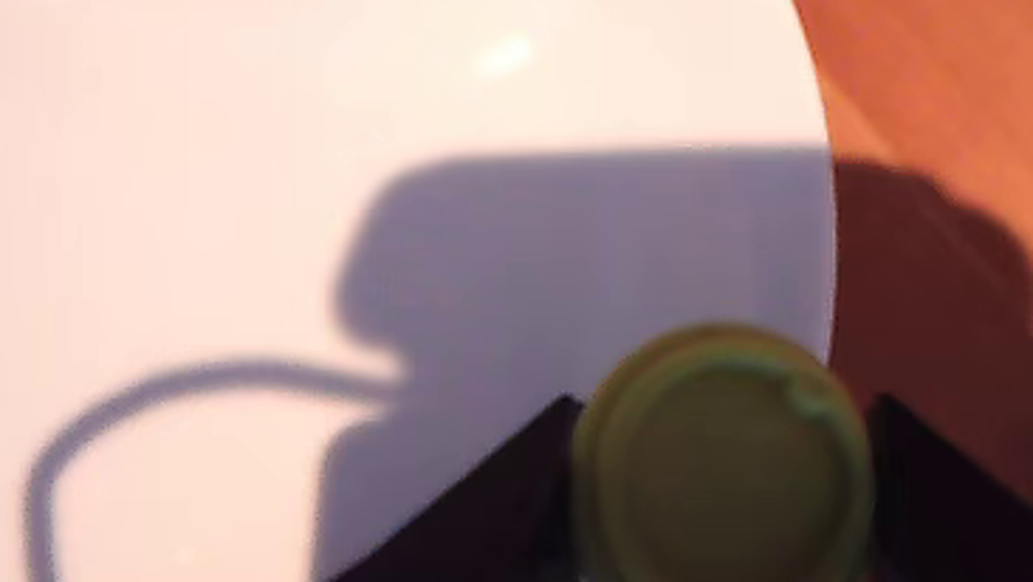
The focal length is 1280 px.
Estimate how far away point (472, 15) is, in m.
0.185
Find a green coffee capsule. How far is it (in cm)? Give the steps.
Location: (723, 490)
Edge pixels: (571, 494), (873, 494)
Size in pixels = 873 - 571 = 302 px
Physical size ≈ 2.7 cm
Distance from the camera = focal length · physical size / size in pixels = 1280 · 2.7 / 302 = 11.4 cm
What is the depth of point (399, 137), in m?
0.182
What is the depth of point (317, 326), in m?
0.175
